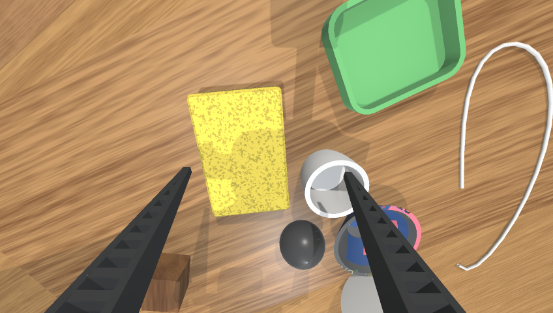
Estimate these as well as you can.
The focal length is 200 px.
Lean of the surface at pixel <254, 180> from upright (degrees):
90
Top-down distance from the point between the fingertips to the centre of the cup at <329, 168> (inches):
2.4
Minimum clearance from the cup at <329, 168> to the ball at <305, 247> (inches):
0.8
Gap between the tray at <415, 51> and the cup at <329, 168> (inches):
1.4
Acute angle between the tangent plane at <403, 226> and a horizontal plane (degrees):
56
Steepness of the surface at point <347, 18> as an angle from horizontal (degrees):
0
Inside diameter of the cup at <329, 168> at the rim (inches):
1.7
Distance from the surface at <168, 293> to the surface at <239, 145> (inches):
6.2
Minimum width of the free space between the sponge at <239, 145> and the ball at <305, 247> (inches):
0.8
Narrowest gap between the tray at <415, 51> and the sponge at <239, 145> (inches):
1.7
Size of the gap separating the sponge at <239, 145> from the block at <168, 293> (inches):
2.9
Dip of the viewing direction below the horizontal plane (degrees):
70
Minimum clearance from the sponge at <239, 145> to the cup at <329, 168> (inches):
0.5
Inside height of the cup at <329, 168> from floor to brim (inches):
1.3
